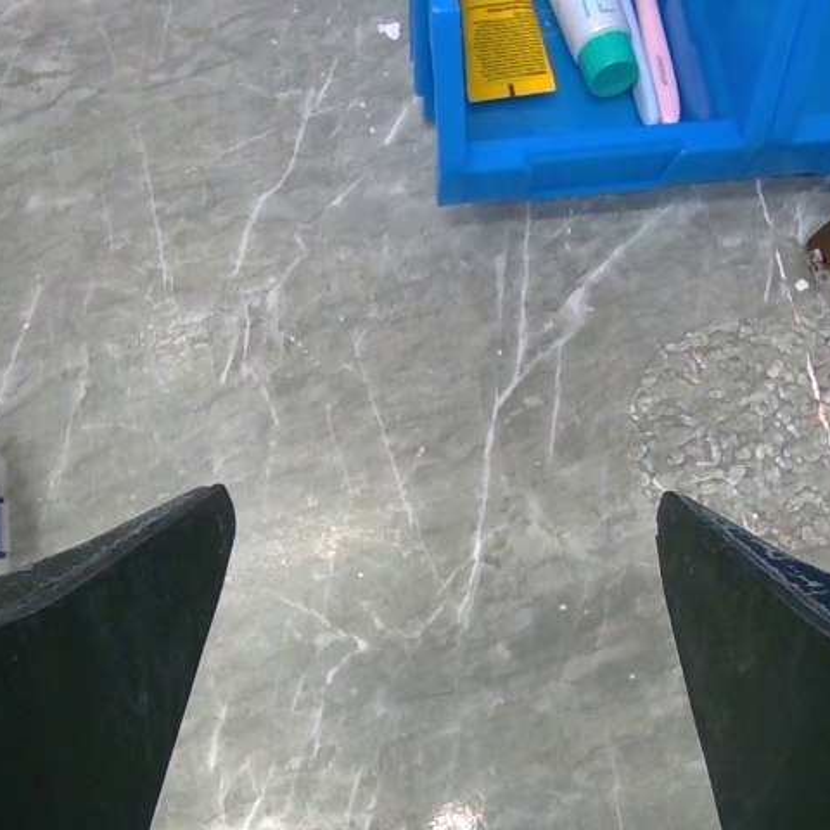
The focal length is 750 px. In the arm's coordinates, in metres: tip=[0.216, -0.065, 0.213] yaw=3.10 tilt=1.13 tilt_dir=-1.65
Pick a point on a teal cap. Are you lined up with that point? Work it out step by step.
Teal cap: at (609, 59)
Spot straight below the gripper: (419, 562)
Gap right in the image ≈ 0.087 m
Gap up in the image ≈ 0.247 m
Image right, in the arm's axes = (cos(yaw), sin(yaw)) = (cos(3.10), sin(3.10)) = (-0.999, 0.042)
Image up, in the arm's axes = (-sin(yaw), cos(yaw)) = (-0.042, -0.999)
Move = gap right · image right + gap up · image up = 0.087 · (-0.999, 0.042) + 0.247 · (-0.042, -0.999) = (-0.097, -0.243) m
Goal = tip + move = (0.216, -0.065) + (-0.097, -0.243) = (0.119, -0.308) m
Distance to move = √((-0.097)² + (-0.243)²) = 0.262 m
Lined up (within 0.02 m)? 0.262 ≥ 0.02, so no
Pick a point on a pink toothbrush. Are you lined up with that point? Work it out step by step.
Pink toothbrush: at (654, 64)
Spot straight below the gripper: (419, 562)
Gap right in the image ≈ 0.114 m
Gap up in the image ≈ 0.255 m
Image right, in the arm's axes = (cos(yaw), sin(yaw)) = (cos(3.10), sin(3.10)) = (-0.999, 0.042)
Image up, in the arm's axes = (-sin(yaw), cos(yaw)) = (-0.042, -0.999)
Move = gap right · image right + gap up · image up = 0.114 · (-0.999, 0.042) + 0.255 · (-0.042, -0.999) = (-0.125, -0.250) m
Goal = tip + move = (0.216, -0.065) + (-0.125, -0.250) = (0.091, -0.315) m
Distance to move = √((-0.125)² + (-0.250)²) = 0.280 m
Lined up (within 0.02 m)? 0.280 ≥ 0.02, so no
